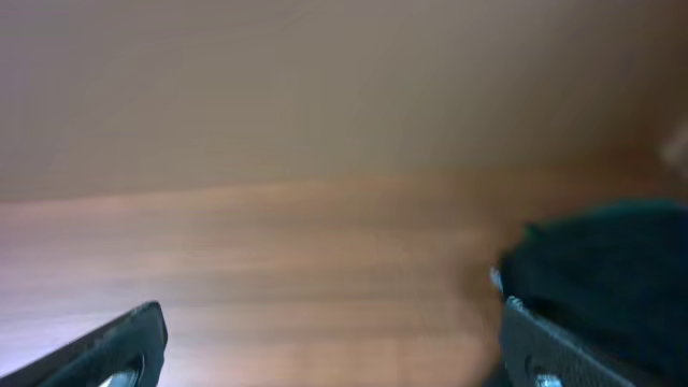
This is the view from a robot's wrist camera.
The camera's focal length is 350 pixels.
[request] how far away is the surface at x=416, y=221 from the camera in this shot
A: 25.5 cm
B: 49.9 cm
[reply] B: 49.9 cm
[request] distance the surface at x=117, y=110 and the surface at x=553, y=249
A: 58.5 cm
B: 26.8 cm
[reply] A: 58.5 cm
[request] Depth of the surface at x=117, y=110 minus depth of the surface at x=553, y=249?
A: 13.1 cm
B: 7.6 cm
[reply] A: 13.1 cm
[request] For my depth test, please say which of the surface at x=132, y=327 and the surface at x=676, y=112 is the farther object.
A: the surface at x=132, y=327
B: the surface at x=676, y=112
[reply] B: the surface at x=676, y=112
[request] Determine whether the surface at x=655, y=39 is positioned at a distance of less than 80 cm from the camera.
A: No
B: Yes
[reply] B: Yes
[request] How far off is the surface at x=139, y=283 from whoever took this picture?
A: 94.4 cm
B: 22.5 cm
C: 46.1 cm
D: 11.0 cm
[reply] C: 46.1 cm
